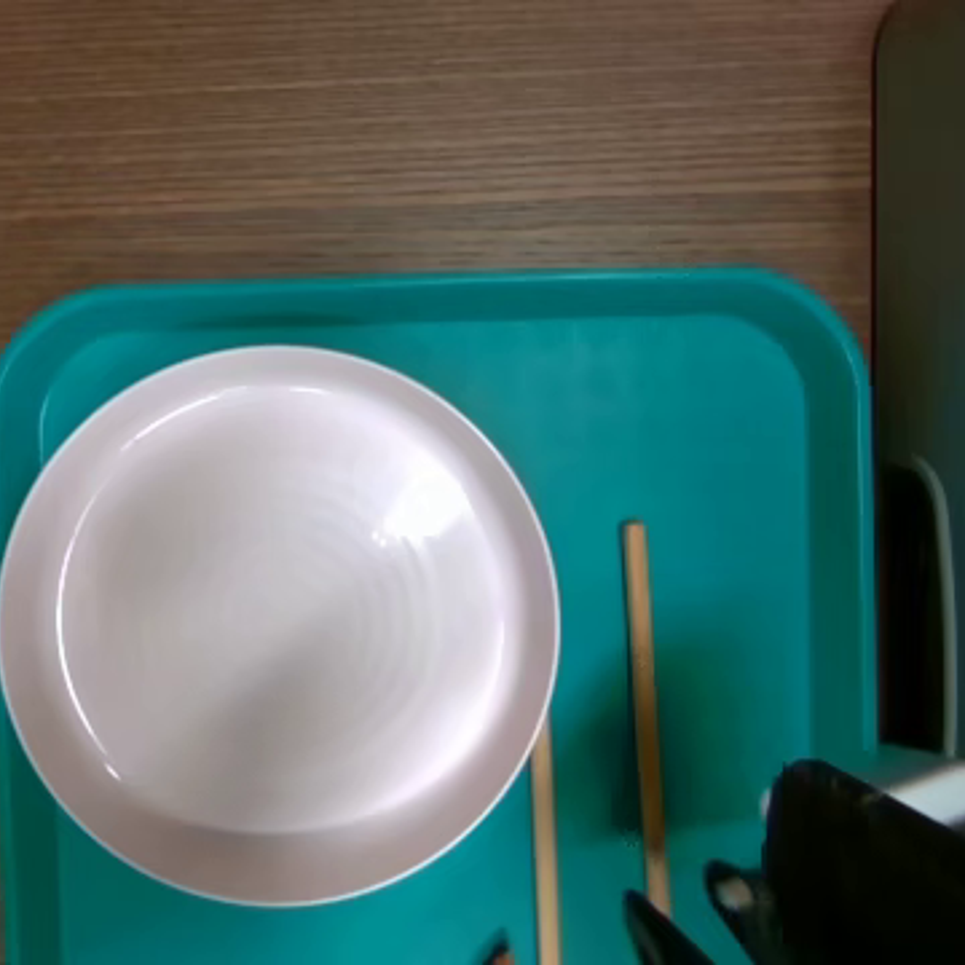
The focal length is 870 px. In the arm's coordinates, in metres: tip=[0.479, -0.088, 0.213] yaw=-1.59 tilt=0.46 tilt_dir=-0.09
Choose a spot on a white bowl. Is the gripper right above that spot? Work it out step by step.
White bowl: at (280, 591)
Going straight down, the gripper lands at: (334, 580)
Offset right in the picture ~ -0.019 m
Offset up in the picture ~ -0.003 m
Picture right, in the arm's axes = (cos(yaw), sin(yaw)) = (cos(-1.59), sin(-1.59)) = (-0.019, -1.000)
Picture up, in the arm's axes = (-sin(yaw), cos(yaw)) = (1.000, -0.019)
Move = offset right * picture right + offset up * picture up = -0.019 * (-0.019, -1.000) + (-0.003) * (1.000, -0.019) = (-0.003, 0.019) m
New position = tip + move = (0.479, -0.088) + (-0.003, 0.019) = (0.476, -0.069) m
Length of the move = sqrt((-0.003)**2 + 0.019**2) = 0.019 m
Lined up (within 0.02 m)? 0.019 < 0.02, so yes
